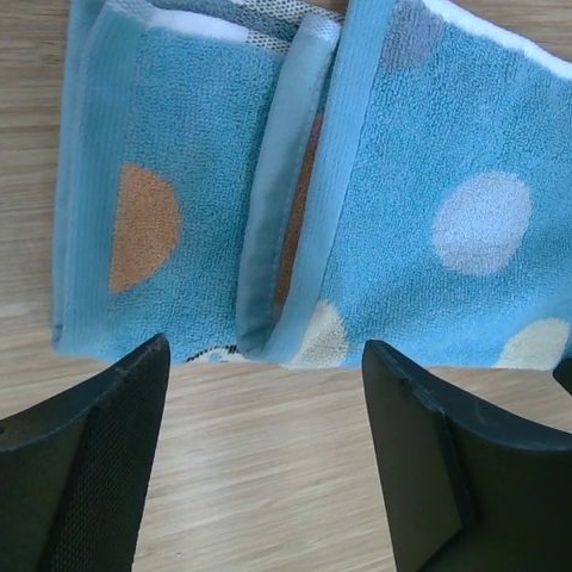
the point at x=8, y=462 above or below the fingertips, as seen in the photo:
Below.
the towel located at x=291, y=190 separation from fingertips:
53 mm.
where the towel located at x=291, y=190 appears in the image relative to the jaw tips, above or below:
Above.
